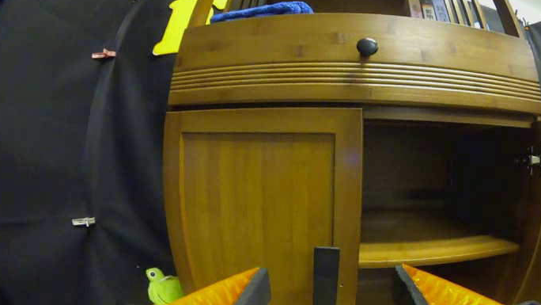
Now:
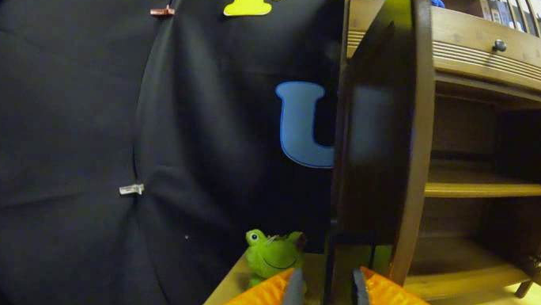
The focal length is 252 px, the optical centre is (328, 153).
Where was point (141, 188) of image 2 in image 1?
[91, 221]
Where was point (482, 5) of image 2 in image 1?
[410, 2]
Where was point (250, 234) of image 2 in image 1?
[149, 272]
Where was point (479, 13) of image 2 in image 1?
[406, 11]
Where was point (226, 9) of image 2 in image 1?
[155, 49]
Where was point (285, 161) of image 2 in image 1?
hidden
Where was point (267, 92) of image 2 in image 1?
hidden
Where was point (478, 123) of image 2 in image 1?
[420, 150]
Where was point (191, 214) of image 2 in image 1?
[137, 246]
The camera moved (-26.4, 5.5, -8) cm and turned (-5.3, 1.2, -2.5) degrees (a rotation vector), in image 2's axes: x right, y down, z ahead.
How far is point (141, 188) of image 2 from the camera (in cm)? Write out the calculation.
In image 1: (91, 221)
Lens distortion: too large to triangulate
Estimated depth ~ 66.6 cm
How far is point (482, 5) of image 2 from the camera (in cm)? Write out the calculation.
In image 1: (410, 2)
Lens distortion: too large to triangulate
Estimated depth ~ 56.1 cm
